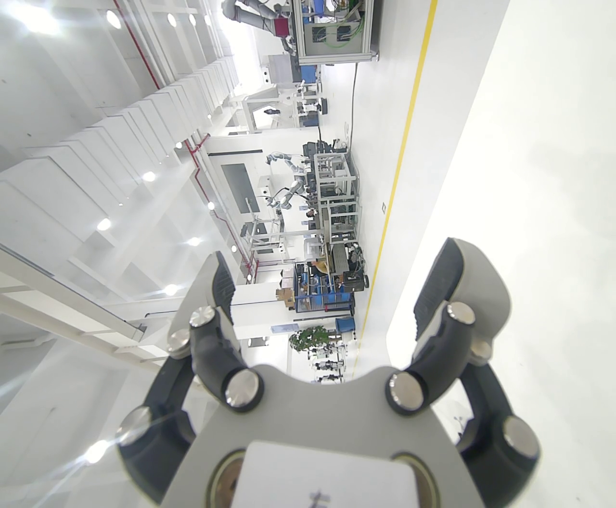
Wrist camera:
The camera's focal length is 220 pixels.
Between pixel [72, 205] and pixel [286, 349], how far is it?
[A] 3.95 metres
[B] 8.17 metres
[B] 8.17 metres

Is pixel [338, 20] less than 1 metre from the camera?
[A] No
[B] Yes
[A] No

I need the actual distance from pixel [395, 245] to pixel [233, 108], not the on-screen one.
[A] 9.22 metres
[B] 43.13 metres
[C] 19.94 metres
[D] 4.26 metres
[A] 9.22 metres

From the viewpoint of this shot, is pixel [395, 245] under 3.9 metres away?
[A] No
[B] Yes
[B] Yes

